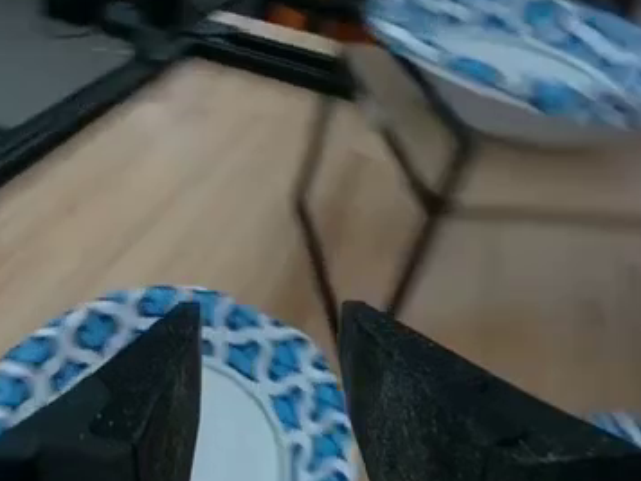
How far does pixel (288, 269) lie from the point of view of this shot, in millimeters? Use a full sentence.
The distance between the lens and pixel (288, 269) is 457 millimeters.
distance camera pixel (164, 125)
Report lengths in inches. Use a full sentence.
From the viewpoint of this photo, pixel (164, 125) is 23.1 inches away.
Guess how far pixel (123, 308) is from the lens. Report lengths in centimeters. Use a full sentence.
Pixel (123, 308) is at a depth of 33.8 centimeters.
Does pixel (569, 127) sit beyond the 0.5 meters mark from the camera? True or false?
false
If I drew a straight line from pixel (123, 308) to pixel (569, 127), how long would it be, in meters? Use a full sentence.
The actual distance between pixel (123, 308) and pixel (569, 127) is close to 0.262 meters.
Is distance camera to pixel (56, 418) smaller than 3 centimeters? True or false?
false
